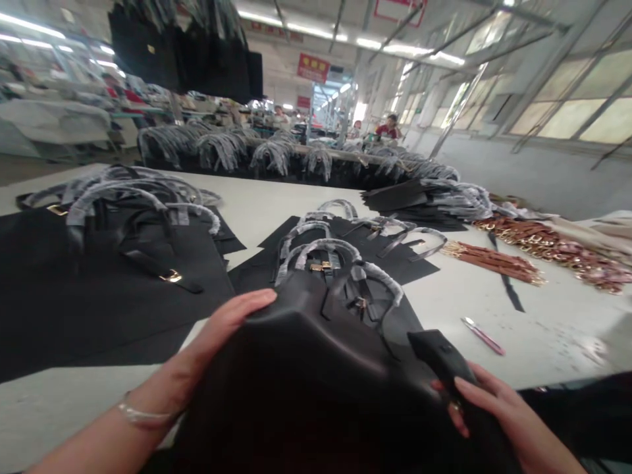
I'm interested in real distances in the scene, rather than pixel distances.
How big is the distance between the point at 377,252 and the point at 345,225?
192 mm

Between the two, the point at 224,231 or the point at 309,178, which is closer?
the point at 224,231

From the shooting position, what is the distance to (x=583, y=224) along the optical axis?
2.954 ft

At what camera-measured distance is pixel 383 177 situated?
1.820 metres

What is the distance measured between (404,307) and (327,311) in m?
0.280

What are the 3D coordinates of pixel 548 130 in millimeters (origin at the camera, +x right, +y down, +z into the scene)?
(3139, -1934, 2485)

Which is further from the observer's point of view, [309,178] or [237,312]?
[309,178]

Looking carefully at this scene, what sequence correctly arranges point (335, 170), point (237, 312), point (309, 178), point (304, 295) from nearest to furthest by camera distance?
point (237, 312)
point (304, 295)
point (309, 178)
point (335, 170)

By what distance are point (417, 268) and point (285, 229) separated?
1.633ft

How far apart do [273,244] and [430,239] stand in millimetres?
596

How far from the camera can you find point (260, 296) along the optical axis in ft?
0.862

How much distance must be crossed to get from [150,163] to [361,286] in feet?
5.035

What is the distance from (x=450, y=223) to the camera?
0.954 m

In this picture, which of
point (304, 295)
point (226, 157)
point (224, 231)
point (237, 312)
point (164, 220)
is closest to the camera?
point (237, 312)

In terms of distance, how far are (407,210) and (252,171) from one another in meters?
0.985

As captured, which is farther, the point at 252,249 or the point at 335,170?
the point at 335,170

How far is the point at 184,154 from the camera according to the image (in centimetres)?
131.9

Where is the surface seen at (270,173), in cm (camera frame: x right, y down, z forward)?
(-28.0, -53.3, 136.3)

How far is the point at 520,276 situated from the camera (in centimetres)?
60.6

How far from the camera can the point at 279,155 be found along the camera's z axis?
133.0cm

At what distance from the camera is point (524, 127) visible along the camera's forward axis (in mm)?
2752

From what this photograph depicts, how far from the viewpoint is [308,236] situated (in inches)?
26.80

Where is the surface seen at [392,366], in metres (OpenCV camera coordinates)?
(0.112, 0.250, 0.285)
